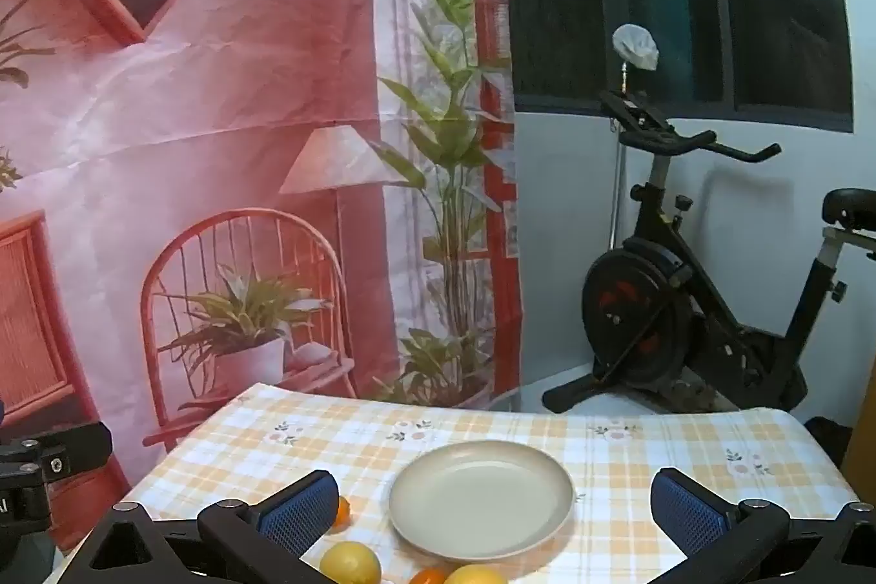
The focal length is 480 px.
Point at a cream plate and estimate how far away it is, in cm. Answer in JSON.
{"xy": [464, 501], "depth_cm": 50.9}
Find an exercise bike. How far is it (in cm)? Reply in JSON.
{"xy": [654, 314], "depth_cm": 142.6}
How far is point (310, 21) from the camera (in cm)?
67.3
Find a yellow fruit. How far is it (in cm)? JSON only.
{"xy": [475, 583], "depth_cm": 34.3}
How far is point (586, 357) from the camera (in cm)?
190.2
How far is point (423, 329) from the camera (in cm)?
108.3
